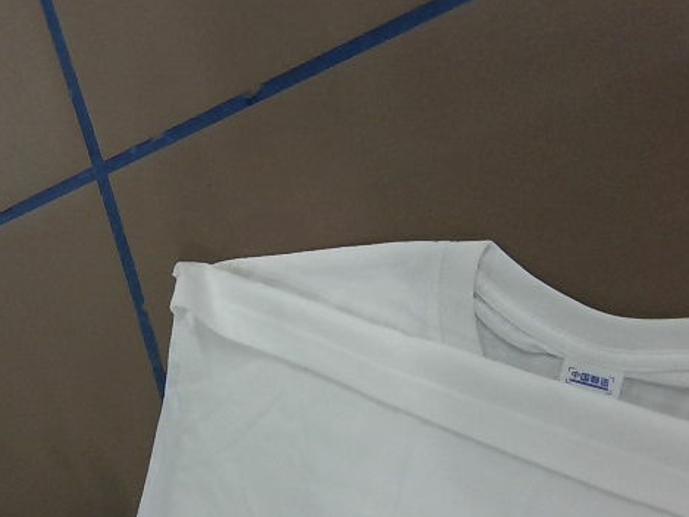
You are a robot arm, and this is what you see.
[request] Pixel 629,344 or pixel 24,429: which one is farther away from the camera?
[reply] Pixel 24,429.
[request] am i right that pixel 18,30 is further from camera than pixel 586,3
Yes or no?
[reply] Yes.
[request] What depth would a depth sensor at the camera report for pixel 460,326?
[reply] 39.1 cm.
[request] Not the pixel distance, the real one: how far is pixel 535,82 from pixel 18,30?
[reply] 37.0 cm.
